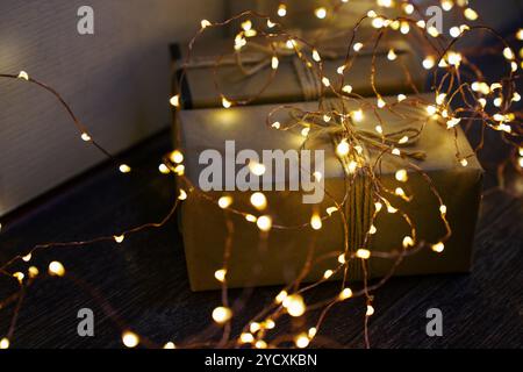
> Could you estimate how far the wrapped gift box at pixel x=296, y=212 is from the camera, in cm? Just the number.
94.6
> What is the depth value of pixel x=356, y=278, in cm? Just the number.
98.9
> Could you estimate how far pixel x=353, y=254 is from the camera, in cm? Just the number.
96.9
> What is the depth value of pixel x=285, y=87, in cm? Just the number.
106.2
> What distance is there between the wrapped gift box at pixel x=296, y=212 and pixel x=353, y=254, in cm? Just the number.
6.3
> Is pixel x=394, y=186 at less than 60 cm from the camera?
Nope
